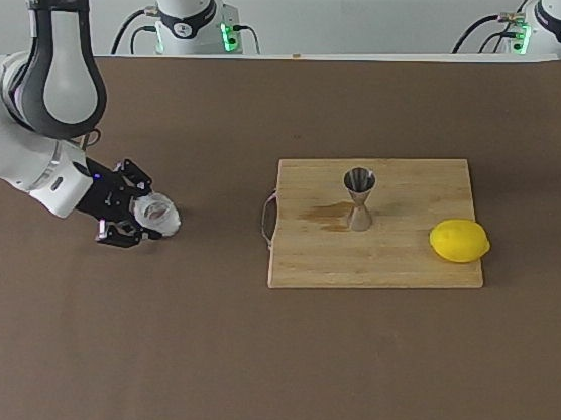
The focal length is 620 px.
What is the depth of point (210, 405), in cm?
85.0
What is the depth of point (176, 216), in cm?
100.9
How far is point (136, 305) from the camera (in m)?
0.933
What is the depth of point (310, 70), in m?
1.240
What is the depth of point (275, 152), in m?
1.108
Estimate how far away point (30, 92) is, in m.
0.728
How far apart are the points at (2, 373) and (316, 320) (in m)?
0.445
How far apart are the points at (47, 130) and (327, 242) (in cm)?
43.1
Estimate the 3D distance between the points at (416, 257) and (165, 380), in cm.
40.5
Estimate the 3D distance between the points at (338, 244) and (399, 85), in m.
0.385
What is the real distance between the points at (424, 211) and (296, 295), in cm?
24.9
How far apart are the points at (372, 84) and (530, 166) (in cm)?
34.2
